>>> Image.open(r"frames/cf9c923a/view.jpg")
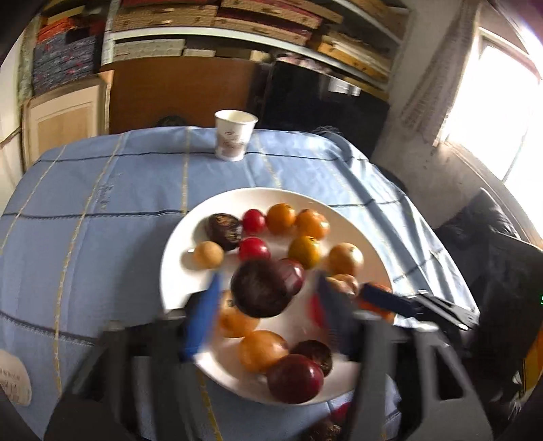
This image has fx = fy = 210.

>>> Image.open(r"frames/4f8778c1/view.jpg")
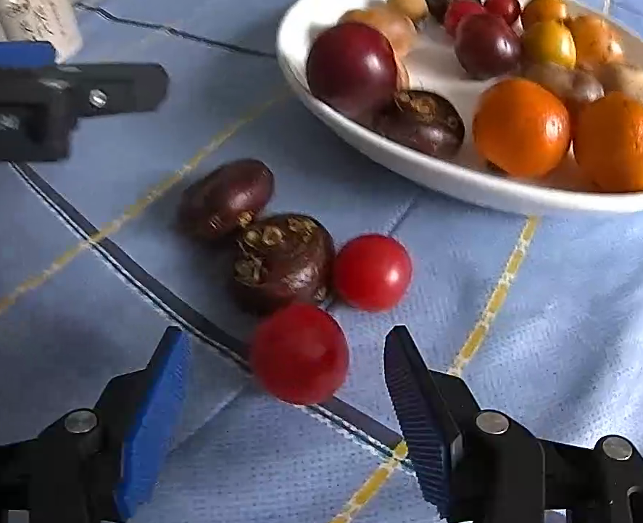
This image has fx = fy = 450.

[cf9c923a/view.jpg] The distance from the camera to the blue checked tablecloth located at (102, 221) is 21.2cm.
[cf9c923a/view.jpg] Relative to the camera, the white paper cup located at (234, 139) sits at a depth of 34.2cm.
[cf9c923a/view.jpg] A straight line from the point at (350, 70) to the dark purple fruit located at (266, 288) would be 155.1cm long.
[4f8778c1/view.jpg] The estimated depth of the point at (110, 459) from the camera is 6.9cm.
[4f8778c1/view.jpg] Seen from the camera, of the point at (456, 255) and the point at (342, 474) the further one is the point at (456, 255).
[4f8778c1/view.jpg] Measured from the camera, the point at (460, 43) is 22.3cm away.
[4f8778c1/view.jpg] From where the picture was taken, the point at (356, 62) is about 16.2cm away.
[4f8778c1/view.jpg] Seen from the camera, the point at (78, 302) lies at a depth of 16.9cm.
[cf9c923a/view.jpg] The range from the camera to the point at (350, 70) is 106.1cm.
